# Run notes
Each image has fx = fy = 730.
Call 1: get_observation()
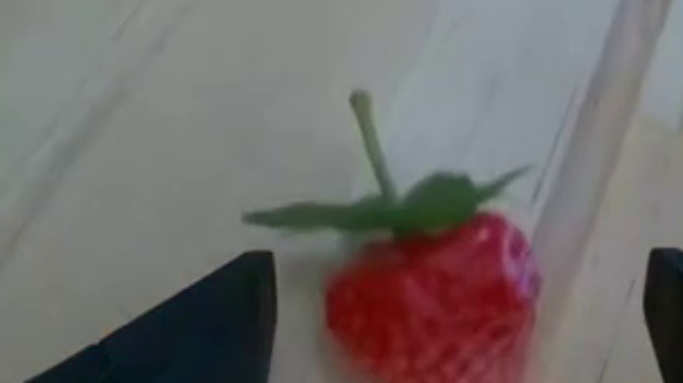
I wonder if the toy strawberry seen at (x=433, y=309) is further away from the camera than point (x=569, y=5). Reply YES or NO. NO
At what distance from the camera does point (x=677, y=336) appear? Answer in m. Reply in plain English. From the lens, point (x=677, y=336) is about 0.093 metres away.
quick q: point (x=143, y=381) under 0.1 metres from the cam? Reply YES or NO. YES
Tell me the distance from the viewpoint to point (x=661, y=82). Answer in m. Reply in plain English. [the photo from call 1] The camera's distance to point (x=661, y=82) comes out to 0.145 metres.
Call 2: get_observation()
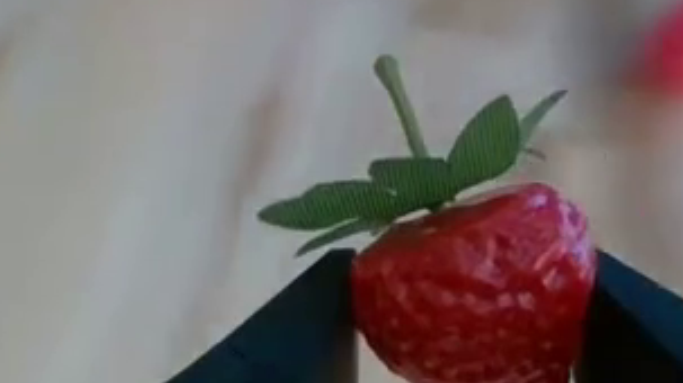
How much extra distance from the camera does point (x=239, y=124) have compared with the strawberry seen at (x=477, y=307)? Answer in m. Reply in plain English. How much farther point (x=239, y=124) is than the strawberry seen at (x=477, y=307) from the camera: 0.188 metres.
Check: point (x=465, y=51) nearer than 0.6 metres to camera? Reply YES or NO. YES
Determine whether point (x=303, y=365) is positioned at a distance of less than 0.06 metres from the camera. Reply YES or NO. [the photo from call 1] NO
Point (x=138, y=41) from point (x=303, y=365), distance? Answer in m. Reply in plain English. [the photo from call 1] The segment joining point (x=138, y=41) and point (x=303, y=365) has a length of 0.067 metres.
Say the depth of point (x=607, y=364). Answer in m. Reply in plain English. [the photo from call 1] In camera coordinates, point (x=607, y=364) has a depth of 0.123 metres.
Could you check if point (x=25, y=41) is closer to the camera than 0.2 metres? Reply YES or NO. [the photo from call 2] NO
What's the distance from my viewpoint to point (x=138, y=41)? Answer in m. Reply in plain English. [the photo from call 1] Judging by eye, point (x=138, y=41) is 0.139 metres from the camera.
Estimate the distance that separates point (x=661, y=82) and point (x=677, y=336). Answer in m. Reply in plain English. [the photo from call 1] Point (x=677, y=336) lies at a distance from point (x=661, y=82) of about 0.070 metres.
